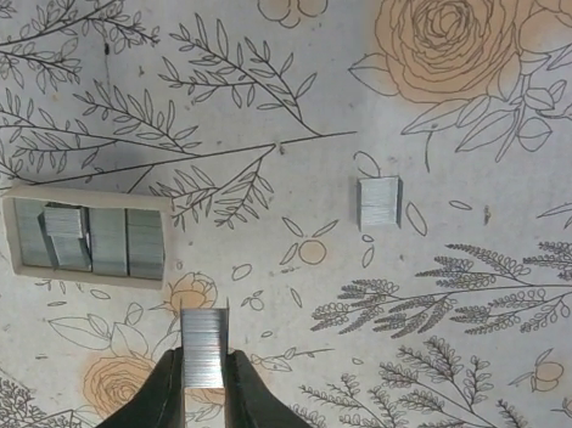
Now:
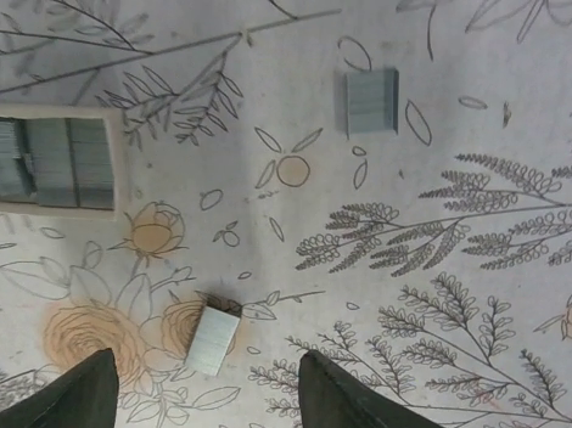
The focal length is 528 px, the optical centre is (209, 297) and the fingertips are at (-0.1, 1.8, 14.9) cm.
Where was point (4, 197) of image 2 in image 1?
[64, 266]
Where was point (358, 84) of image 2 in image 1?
[369, 187]
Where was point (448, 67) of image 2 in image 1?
[441, 178]
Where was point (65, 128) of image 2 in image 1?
[123, 214]
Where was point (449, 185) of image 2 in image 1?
[440, 267]
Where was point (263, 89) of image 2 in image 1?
[290, 187]
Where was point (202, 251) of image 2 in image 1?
[231, 313]
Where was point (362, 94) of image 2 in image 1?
[372, 195]
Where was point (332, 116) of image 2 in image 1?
[347, 210]
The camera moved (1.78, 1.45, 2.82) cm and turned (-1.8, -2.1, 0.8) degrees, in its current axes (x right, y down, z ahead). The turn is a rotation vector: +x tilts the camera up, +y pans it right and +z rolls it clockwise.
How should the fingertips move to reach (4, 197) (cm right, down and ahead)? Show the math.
In image 1: (64, 266)
Lens distortion: small
Corrected for the turn = (64, 266) rotated by (1.8, 2.1, -0.8) degrees = (84, 252)
Shift in x = 84 - 4 = 80 px
Pixels from centre = 84 - 209 = -125 px
Depth = (focal length × move right - pixels from centre × move ahead) / shift = (528 × 1.78 - (-125) × 2.82) / 80 = (939.84 - (-352.5)) / 80 = 1292.34 / 80 = 16.2 cm
Right of the camera = (x - centre x) × depth / focal length = (4 - 209) × 16.2 / 528 = -6.3 cm
Down from the camera = (y - centre y) × depth / focal length = (197 - 297) × 16.2 / 528 = -3.1 cm
From the fingertips = (right, down, depth) - fingertips = (-6.3, -3.1, 16.2) - (-0.1, 1.8, 14.9) = (-6.2, -4.9, 1.3) cm
Between the fingers? no
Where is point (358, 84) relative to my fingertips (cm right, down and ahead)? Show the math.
In image 1: (369, 187)
Lens distortion: small
Corrected for the turn = (369, 187) rotated by (1.8, 2.1, -0.8) degrees = (390, 166)
Shift in y = 166 - 84 = 82 px
Pixels from centre = 166 - 297 = -131 px
Depth = (focal length × move down - pixels from centre × move ahead) / shift = (528 × 1.45 - (-131) × 2.82) / 82 = (765.6 - (-369.42)) / 82 = 1135.02 / 82 = 13.8 cm
Right of the camera = (x - centre x) × depth / focal length = (358 - 209) × 13.8 / 528 = 3.9 cm
Down from the camera = (y - centre y) × depth / focal length = (84 - 297) × 13.8 / 528 = -5.6 cm
From the fingertips = (right, down, depth) - fingertips = (3.9, -5.6, 13.8) - (-0.1, 1.8, 14.9) = (4.0, -7.4, -1.1) cm
Between the fingers? no
